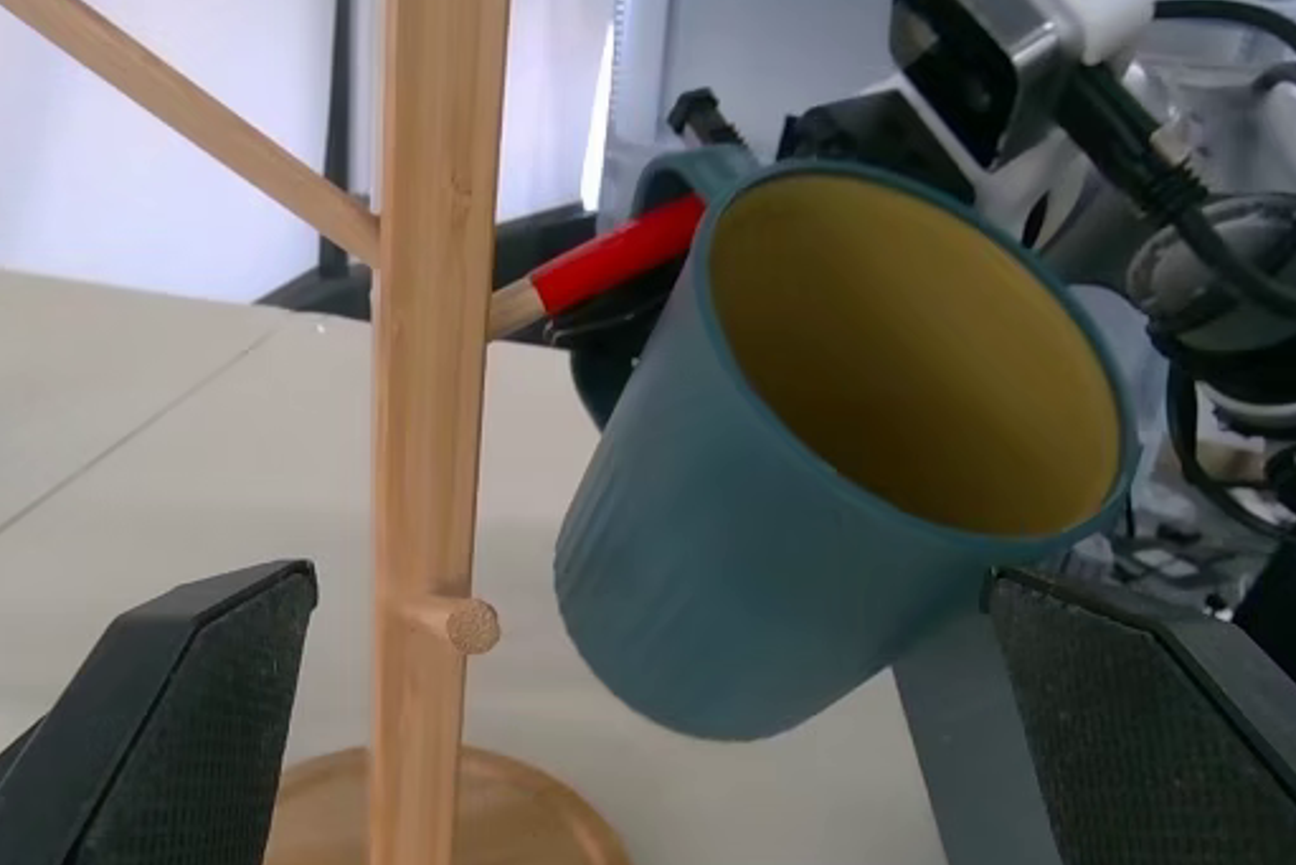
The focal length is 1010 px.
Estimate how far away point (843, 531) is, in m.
0.152
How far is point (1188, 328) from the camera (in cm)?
29.4
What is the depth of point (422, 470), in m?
0.207
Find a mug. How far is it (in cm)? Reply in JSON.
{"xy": [840, 518], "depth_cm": 15.0}
